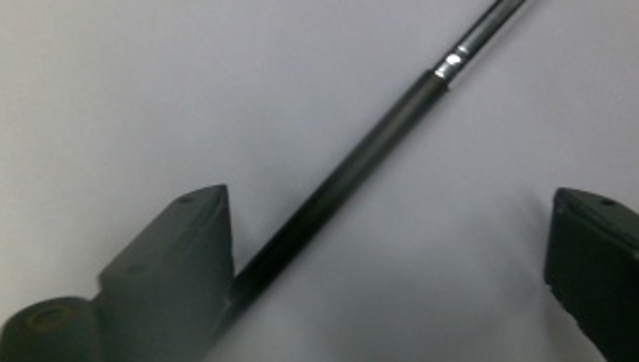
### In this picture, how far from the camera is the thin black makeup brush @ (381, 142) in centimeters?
10.8 cm

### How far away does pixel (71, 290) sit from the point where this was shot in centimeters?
11.5 cm

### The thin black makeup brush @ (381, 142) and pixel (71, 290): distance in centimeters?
8.5 cm

